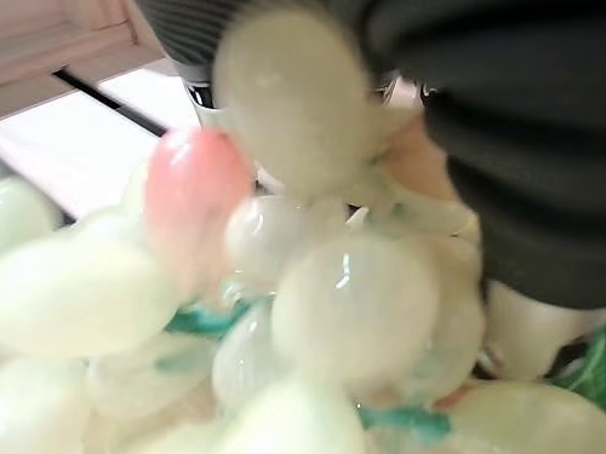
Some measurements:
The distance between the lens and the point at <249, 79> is 7.2 cm.
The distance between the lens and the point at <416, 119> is 7.8 cm.
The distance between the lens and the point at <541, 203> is 5.6 cm.
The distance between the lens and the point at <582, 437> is 7.3 cm.
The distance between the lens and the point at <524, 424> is 7.5 cm.
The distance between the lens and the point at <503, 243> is 6.7 cm.
